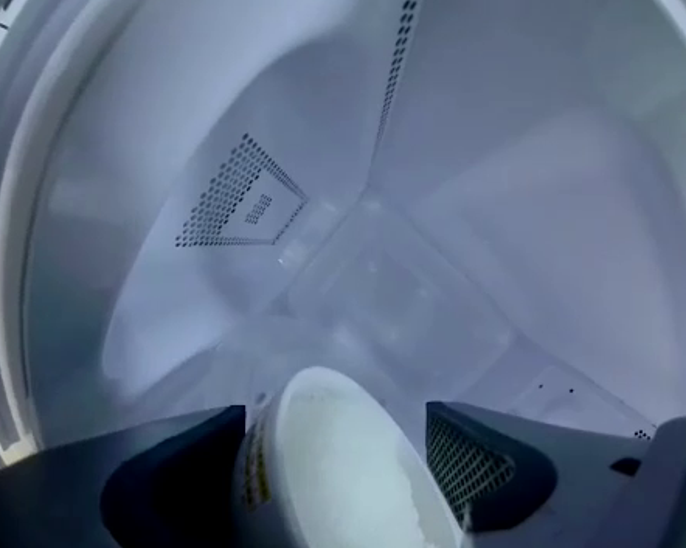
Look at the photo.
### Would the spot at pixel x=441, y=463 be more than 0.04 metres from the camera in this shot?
yes

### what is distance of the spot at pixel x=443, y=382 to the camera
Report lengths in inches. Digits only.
11.0

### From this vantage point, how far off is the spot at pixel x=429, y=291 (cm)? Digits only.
26.9

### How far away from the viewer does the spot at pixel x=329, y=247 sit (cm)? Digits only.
26.5

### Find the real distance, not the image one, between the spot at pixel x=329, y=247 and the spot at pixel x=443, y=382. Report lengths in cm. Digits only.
23.0

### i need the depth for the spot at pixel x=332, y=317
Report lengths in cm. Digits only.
27.4

